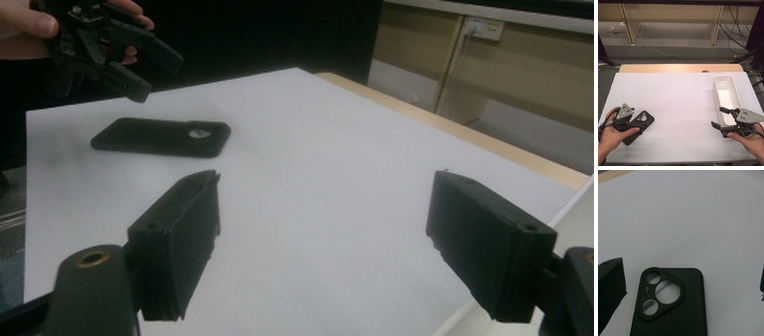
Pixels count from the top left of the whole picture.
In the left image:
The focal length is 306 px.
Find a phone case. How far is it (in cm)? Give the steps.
Position in the image: (161, 137)
Opposite edges: (98, 132), (226, 140)
Size in pixels = √((226 − 98)² + (140 − 132)²) = 128 px
Physical size ≈ 16.9 cm
Distance from the camera = focal length × physical size ÷ size in pixels = 306 × 16.9 ÷ 128 = 40.4 cm
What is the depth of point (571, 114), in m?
1.298
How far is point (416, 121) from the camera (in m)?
0.483
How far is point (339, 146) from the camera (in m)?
0.408
